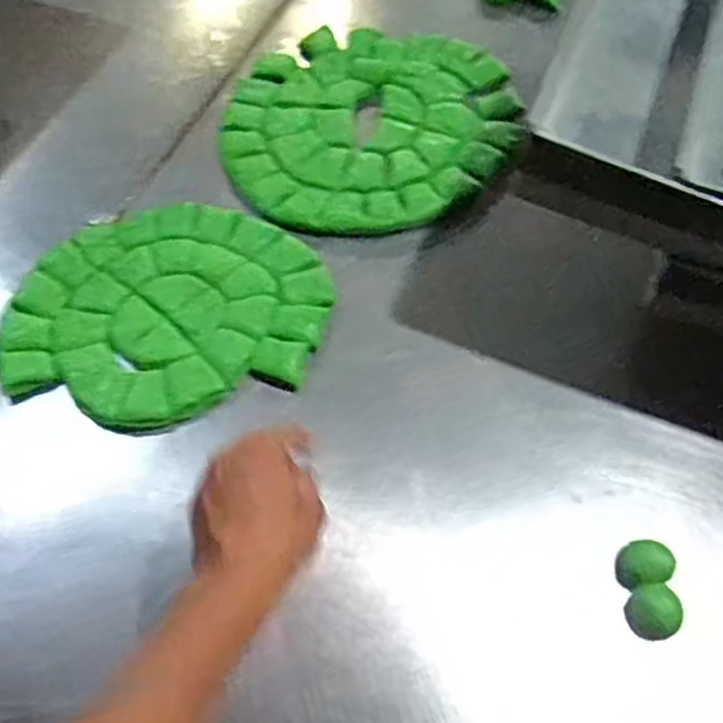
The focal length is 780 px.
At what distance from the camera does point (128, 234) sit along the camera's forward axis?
0.721 m

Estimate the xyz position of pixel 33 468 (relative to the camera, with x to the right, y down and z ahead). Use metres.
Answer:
(-0.254, 0.083, 0.606)

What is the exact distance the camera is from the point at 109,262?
0.703m

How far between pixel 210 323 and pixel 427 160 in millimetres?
276

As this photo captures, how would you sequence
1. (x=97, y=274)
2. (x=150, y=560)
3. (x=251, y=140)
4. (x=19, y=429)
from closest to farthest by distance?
(x=150, y=560) < (x=19, y=429) < (x=97, y=274) < (x=251, y=140)

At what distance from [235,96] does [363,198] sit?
228 millimetres

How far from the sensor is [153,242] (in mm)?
710

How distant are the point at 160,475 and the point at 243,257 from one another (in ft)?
0.693

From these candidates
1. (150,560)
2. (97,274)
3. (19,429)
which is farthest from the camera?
(97,274)

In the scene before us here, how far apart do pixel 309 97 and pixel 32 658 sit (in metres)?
0.597

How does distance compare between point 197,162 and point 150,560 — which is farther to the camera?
point 197,162

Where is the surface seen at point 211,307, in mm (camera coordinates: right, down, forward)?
(-128, -46, 668)

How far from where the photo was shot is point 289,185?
74.4cm

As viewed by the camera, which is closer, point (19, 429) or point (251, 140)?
point (19, 429)

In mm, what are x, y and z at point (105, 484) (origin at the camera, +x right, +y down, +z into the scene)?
(-194, 93, 593)

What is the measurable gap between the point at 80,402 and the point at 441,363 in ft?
0.982

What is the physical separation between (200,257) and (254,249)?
0.160 ft

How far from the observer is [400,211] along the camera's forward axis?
2.403ft

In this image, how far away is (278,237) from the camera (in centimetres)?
70.5

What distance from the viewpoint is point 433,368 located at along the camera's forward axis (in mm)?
669

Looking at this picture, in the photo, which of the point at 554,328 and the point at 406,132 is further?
the point at 406,132

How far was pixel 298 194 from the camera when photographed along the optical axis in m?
0.739

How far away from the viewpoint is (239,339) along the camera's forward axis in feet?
2.135
